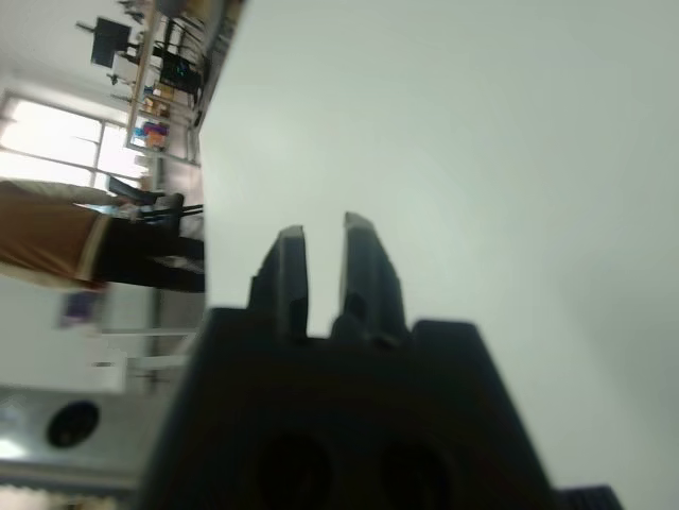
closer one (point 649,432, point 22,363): point 649,432
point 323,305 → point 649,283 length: 0.197 m
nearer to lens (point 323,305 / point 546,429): point 546,429
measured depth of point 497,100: 0.160 m
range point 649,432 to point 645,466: 0.012 m
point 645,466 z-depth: 0.102 m
